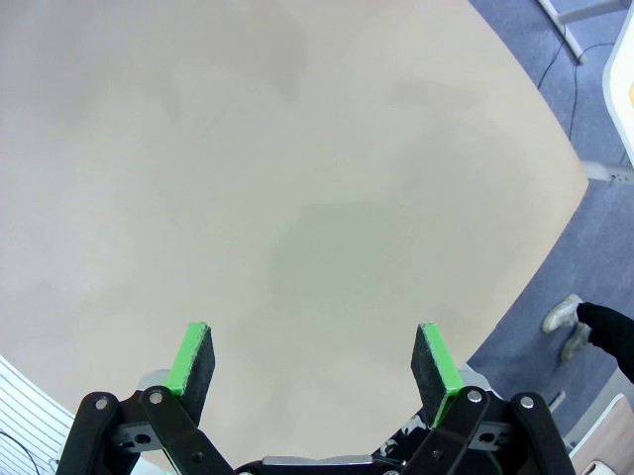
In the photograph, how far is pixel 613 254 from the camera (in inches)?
60.99

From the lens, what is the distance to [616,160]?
1.432 m

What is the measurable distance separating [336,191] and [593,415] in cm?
289.6

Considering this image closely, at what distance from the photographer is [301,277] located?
0.308 metres

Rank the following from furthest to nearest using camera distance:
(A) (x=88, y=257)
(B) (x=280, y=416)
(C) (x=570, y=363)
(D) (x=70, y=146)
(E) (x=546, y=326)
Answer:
(C) (x=570, y=363)
(E) (x=546, y=326)
(B) (x=280, y=416)
(A) (x=88, y=257)
(D) (x=70, y=146)

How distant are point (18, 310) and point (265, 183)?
0.915 feet

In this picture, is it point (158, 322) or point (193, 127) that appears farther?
point (158, 322)

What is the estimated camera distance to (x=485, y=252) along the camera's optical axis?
342mm

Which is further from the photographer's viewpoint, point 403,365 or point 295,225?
point 403,365

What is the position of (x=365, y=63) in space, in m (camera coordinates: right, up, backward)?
(0.040, 0.155, -0.276)

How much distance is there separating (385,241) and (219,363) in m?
0.190

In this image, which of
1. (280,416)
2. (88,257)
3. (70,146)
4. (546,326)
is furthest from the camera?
(546,326)

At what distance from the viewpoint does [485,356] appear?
145.6cm

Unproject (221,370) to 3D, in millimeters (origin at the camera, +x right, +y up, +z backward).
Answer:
(-91, -118, -314)

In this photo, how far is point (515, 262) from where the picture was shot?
13.94 inches

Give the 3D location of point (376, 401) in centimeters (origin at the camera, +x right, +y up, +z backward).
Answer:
(6.4, -17.0, -35.9)

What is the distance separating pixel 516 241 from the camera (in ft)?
1.141

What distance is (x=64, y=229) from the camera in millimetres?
256

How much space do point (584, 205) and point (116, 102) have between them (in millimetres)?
1905

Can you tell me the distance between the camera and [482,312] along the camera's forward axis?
1.178 feet

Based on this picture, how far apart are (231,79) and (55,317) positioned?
269mm

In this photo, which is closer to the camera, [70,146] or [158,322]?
[70,146]

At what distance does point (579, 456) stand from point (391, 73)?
1.127 m
